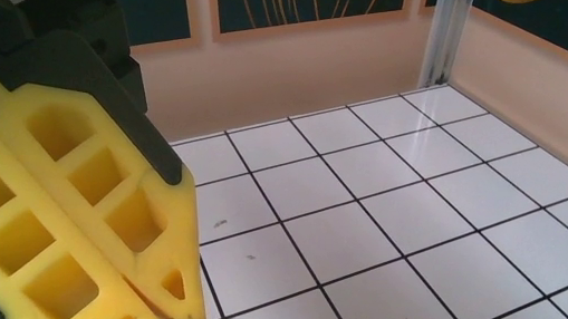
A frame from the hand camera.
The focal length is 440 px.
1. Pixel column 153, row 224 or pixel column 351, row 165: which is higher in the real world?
Pixel column 153, row 224 is higher.
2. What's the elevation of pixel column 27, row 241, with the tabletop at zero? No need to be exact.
It's 286 mm up.
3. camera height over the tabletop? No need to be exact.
It's 349 mm up.
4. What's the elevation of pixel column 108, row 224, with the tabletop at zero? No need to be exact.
Its height is 287 mm.
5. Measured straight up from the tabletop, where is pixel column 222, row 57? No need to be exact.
It's 79 mm up.
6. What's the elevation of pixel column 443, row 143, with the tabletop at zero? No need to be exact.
Its height is 0 mm.
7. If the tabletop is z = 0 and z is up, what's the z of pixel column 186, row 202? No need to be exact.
It's 287 mm up.
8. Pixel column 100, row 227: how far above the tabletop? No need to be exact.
Its height is 288 mm.
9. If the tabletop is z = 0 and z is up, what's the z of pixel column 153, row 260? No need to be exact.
It's 281 mm up.
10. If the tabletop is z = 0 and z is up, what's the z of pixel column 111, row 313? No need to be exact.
Its height is 277 mm.
